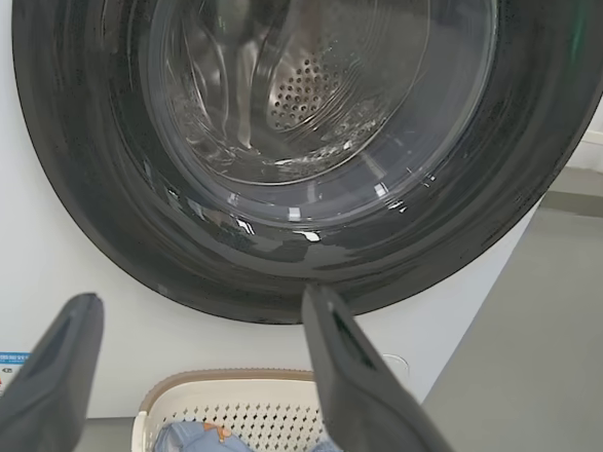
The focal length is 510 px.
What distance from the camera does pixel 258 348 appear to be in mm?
592

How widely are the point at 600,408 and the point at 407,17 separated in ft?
2.53

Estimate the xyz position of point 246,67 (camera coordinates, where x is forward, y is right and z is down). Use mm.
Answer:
(457, -50, -144)

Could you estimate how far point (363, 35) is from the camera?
46.4cm

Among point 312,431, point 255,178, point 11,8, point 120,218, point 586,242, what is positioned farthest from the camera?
point 586,242

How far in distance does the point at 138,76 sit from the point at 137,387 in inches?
14.20

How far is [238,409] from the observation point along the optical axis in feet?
1.90

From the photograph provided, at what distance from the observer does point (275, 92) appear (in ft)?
1.57

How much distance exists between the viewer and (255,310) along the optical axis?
50.7 centimetres

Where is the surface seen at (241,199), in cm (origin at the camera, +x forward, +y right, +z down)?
(50.7, -6.0, -2.6)

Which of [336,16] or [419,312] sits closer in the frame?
[336,16]

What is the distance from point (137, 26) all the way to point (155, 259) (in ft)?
0.65

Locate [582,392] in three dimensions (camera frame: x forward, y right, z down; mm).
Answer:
(931, 470, 282)

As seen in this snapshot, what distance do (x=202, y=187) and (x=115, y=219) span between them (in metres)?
0.09

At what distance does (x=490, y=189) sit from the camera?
50.6 cm

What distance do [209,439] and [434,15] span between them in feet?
1.58

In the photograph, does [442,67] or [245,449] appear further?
[245,449]

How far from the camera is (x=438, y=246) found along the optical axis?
52.4cm

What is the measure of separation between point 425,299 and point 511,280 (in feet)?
2.21

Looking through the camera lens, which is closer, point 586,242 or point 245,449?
point 245,449

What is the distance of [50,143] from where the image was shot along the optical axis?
0.36 metres

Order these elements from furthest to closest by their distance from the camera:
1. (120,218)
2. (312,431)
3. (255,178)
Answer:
(312,431), (255,178), (120,218)

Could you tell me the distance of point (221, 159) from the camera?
0.49m
